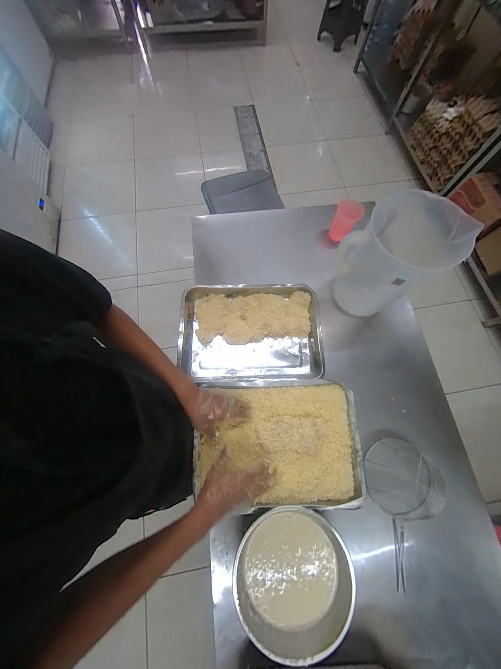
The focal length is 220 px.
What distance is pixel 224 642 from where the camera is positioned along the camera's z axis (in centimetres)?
44.9

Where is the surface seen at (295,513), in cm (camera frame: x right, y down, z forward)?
(10.0, 39.7, 49.2)

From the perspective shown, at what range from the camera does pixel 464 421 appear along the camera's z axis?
1.332 m

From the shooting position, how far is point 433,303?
1.578 metres

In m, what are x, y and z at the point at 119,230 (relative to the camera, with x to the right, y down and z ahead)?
(-1.155, -0.912, 1.951)

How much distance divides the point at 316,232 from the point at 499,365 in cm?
163.9

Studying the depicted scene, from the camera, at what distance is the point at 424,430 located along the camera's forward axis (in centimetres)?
57.9

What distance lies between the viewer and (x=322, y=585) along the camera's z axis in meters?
0.431

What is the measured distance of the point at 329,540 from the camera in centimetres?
46.0

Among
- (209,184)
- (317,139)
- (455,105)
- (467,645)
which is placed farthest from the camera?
(317,139)

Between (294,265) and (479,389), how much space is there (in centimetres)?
157.3

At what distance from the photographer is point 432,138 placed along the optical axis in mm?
1605

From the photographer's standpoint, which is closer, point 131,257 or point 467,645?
point 467,645

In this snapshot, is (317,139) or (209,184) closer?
(209,184)

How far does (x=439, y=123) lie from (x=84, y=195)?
2812mm

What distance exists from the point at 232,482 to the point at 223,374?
0.856ft

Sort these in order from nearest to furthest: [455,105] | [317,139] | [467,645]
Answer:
[467,645] → [455,105] → [317,139]

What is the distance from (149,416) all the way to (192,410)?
0.101 metres

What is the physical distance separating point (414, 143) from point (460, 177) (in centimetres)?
48.9

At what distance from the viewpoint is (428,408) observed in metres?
0.601

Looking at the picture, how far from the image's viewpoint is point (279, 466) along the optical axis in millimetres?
502

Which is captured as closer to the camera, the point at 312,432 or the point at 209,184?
the point at 312,432

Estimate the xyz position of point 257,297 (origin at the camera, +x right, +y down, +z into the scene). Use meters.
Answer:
(0.022, -0.111, 0.658)
